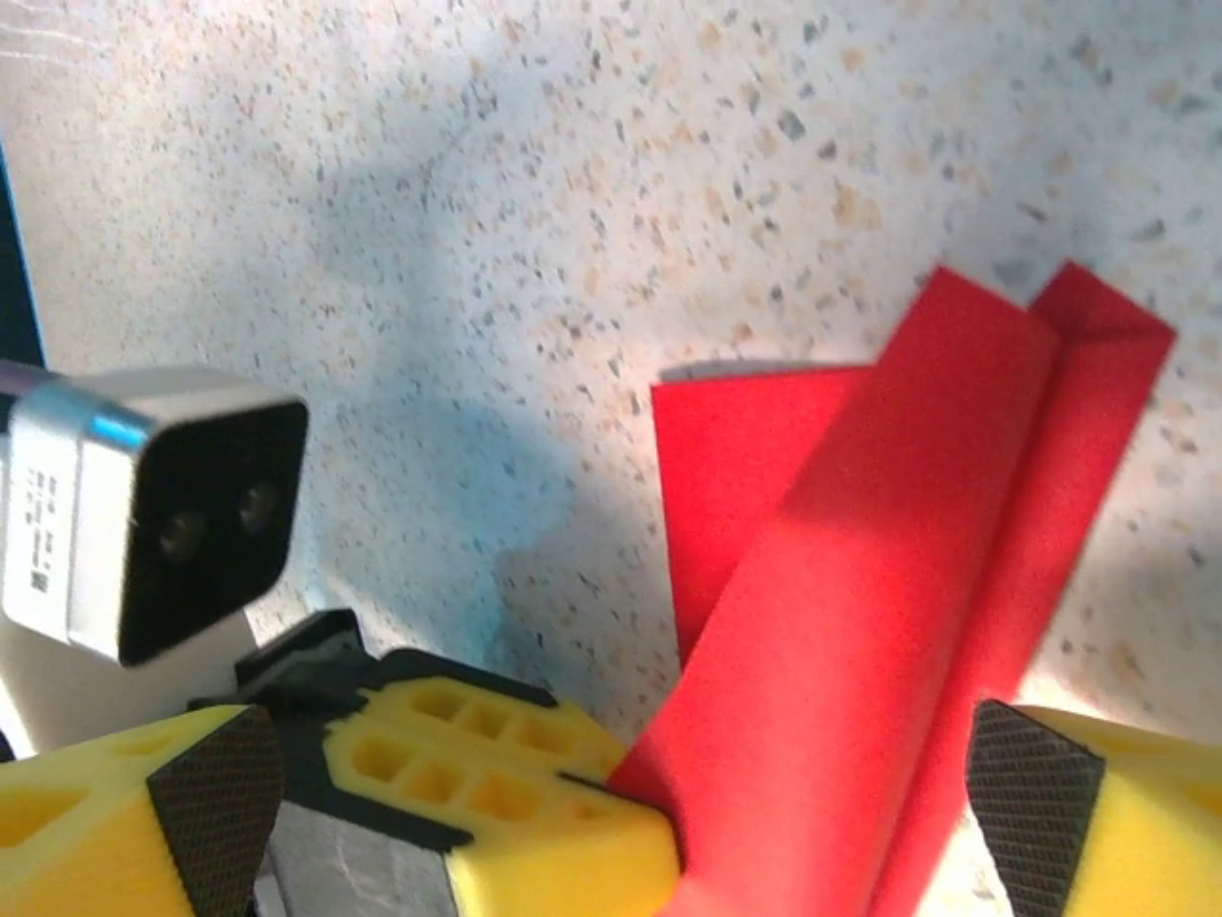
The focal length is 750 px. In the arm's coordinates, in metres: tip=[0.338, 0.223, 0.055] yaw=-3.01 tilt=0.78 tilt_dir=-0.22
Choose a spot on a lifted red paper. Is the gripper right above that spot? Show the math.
Lifted red paper: pixel (898, 575)
Where the gripper would land: (756, 662)
Gap right in the image ≈ 0.019 m
Gap up in the image ≈ 0.018 m
Image right, in the arm's axes = (cos(yaw), sin(yaw)) = (cos(-3.01), sin(-3.01)) = (-0.991, -0.131)
Image up, in the arm's axes = (-sin(yaw), cos(yaw)) = (0.131, -0.991)
Move = gap right × image right + gap up × image up = 0.019 × (-0.991, -0.131) + 0.018 × (0.131, -0.991) = (-0.016, -0.020) m
New position = tip + move = (0.338, 0.223) + (-0.016, -0.020) = (0.322, 0.203) m
Distance to move = √((-0.016)² + (-0.020)²) = 0.026 m
Lined up (within 0.02 m)? 0.026 ≥ 0.02, so no
